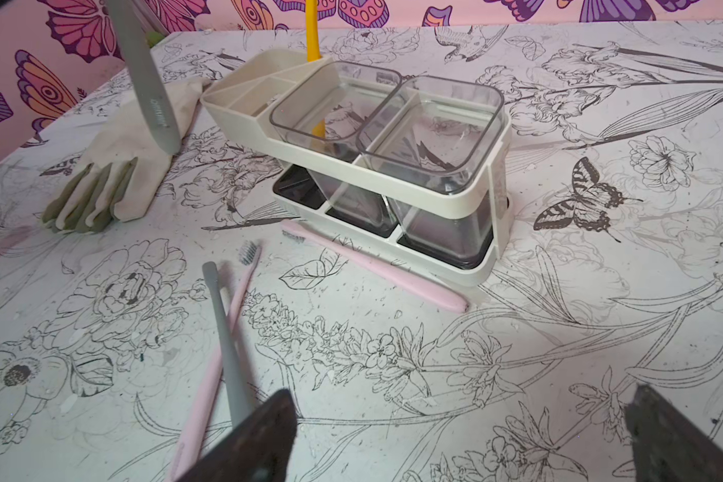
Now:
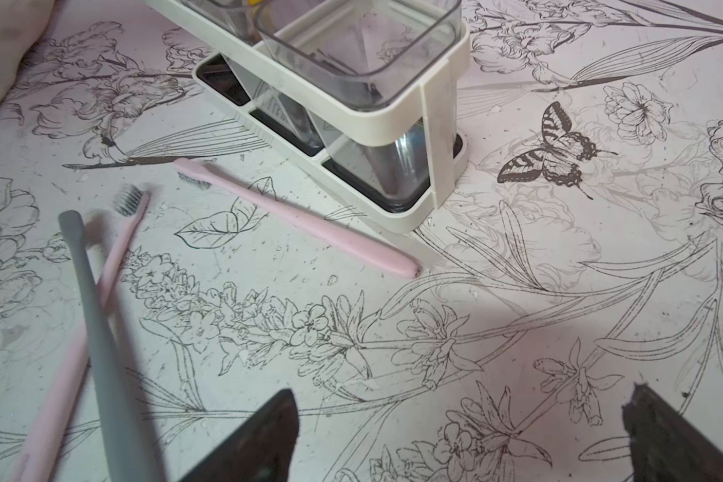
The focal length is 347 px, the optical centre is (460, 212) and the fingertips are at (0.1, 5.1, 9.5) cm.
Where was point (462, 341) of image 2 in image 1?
[506, 367]
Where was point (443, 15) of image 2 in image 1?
[495, 111]
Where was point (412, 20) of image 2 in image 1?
[466, 117]
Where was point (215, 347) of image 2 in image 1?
[309, 367]
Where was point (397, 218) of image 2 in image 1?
[467, 273]
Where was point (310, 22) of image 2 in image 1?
[387, 134]
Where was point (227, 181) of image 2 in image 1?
[317, 236]
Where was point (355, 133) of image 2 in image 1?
[439, 211]
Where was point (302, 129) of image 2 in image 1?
[377, 218]
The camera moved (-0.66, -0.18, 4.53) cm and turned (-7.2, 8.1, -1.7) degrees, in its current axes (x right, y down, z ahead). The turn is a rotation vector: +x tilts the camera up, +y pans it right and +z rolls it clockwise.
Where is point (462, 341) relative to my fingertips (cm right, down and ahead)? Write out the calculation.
In image 1: (506, 367)
Lens distortion: small, but non-square pixels can throw off triangulation
Depth by eye ≈ 19.5 cm
Right of the camera ≈ 0.1 cm
Down from the camera ≈ 6.8 cm
From the fingertips = (right, down, depth) − fingertips = (0.1, 6.8, 19.5) − (0.1, 5.1, 9.5) = (0.0, 1.7, 10.0) cm
If I closed now, would that point be between the fingertips? no
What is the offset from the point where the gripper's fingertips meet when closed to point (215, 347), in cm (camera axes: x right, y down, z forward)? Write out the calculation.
In image 1: (309, 367)
Lens distortion: small
Without the rotation = (309, 367) rotated by (7.2, -8.1, 1.7) degrees = (251, 321)
Disparity in x = 251 − 215 = 36 px
Pixels from centre = 251 − 460 = -209 px
Depth = (focal length × move right − pixels from centre × move ahead) ÷ disparity = (347 × (-0.66) − (-209) × 4.53) ÷ 36 = (-229.02 − (-946.77)) ÷ 36 = 717.75 ÷ 36 = 19.9 cm
Right of the camera ≈ -14.1 cm
Down from the camera ≈ 7.3 cm
From the fingertips = (right, down, depth) − fingertips = (-14.1, 7.3, 19.9) − (0.1, 5.1, 9.5) = (-14.2, 2.2, 10.4) cm
If I closed now, would that point be between the fingertips? no
